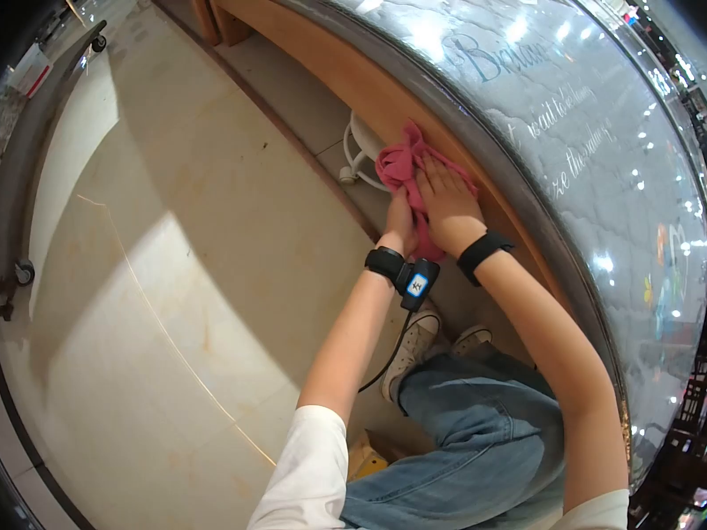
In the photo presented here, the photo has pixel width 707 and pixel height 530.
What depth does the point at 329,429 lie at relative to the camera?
0.753ft

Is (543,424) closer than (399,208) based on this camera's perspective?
Yes

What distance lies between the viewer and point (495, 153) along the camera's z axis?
0.280 m

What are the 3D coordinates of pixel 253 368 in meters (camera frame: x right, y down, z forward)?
(-0.250, 0.254, 0.610)

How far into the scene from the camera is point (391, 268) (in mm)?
349

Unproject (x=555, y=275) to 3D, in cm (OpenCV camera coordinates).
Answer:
(27.6, 1.0, 29.9)

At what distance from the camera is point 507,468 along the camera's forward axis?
0.641ft

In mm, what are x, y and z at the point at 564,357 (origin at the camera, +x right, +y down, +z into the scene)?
(203, 86, 192)

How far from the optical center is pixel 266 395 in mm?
614

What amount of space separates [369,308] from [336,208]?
0.419 metres

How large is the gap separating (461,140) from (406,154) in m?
0.078

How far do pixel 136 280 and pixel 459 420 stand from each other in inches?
32.57

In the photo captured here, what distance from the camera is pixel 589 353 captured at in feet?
0.595

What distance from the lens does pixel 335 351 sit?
0.291 meters

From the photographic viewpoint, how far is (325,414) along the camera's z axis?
24.5 cm

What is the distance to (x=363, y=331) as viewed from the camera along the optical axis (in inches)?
12.13

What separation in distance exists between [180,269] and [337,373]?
1.845ft

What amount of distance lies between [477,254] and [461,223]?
4.3cm

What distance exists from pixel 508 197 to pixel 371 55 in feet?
0.932

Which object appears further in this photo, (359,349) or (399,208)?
(399,208)
